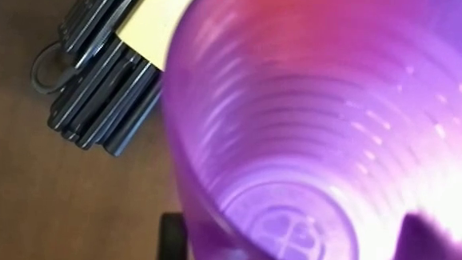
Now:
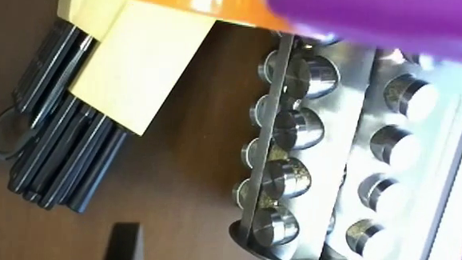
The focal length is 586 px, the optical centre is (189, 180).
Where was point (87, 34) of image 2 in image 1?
out of view
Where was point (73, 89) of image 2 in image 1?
[120, 32]
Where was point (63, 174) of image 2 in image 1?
[102, 117]
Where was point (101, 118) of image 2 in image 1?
[146, 65]
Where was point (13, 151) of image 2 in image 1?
[55, 86]
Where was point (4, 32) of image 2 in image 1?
out of view
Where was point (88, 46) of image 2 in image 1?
out of view
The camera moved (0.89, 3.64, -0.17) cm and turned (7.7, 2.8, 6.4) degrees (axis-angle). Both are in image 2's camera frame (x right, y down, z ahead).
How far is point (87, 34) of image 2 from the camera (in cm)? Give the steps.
In image 1: out of view, so can't triangulate
Depth by eye ≈ 60.1 cm
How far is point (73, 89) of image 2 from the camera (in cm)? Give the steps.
In image 1: (120, 32)
Lens distortion: small
With the camera's turn undone = (120, 32) rotated by (-7.7, -2.8, -6.4) degrees = (81, 123)
Disparity in y = 123 − 89 = 34 px
Pixels from centre = 123 − 180 = -57 px
Depth = (focal length × move down − pixels from centre × move ahead) ÷ disparity = (586 × 3.64 − (-57) × (-0.17)) ÷ 34 = (2133.04 − 9.69) ÷ 34 = 2123.35 ÷ 34 = 62.5 cm
